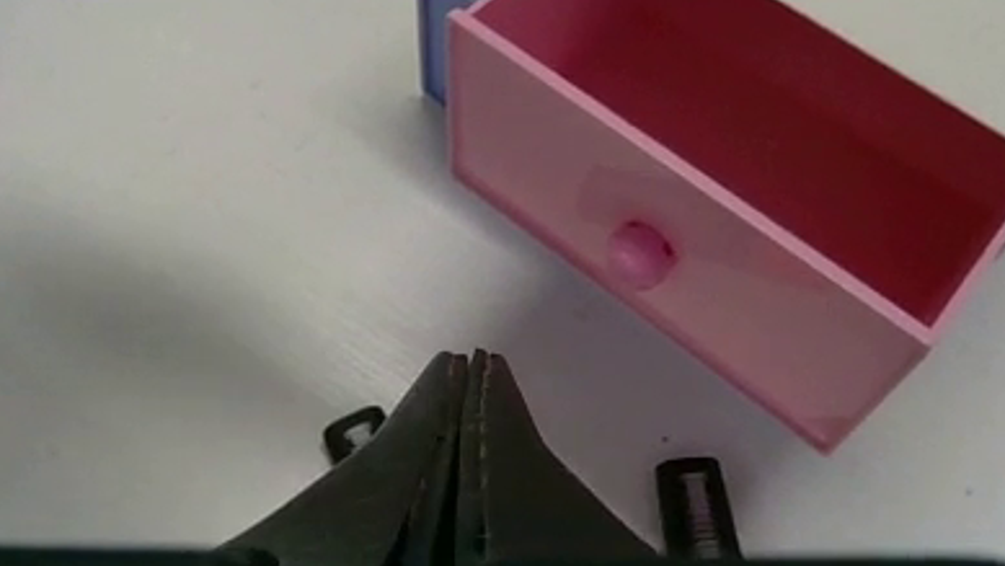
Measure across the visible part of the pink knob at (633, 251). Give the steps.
Physical size ≈ 1.8 cm
Edge pixels: (614, 232), (662, 280)
Size in pixels = √((662 − 614)² + (280 − 232)²) = 68 px
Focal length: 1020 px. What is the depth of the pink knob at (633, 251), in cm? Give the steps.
Depth = focal length × physical size / size in pixels = 1020 × 1.8 / 68 = 27.0 cm
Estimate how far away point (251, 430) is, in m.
0.374
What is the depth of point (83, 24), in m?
0.466
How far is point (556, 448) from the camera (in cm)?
37.7
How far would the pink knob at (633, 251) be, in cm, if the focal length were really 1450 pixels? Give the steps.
Depth = focal length × physical size / size in pixels = 1450 × 1.8 / 68 = 38.4 cm
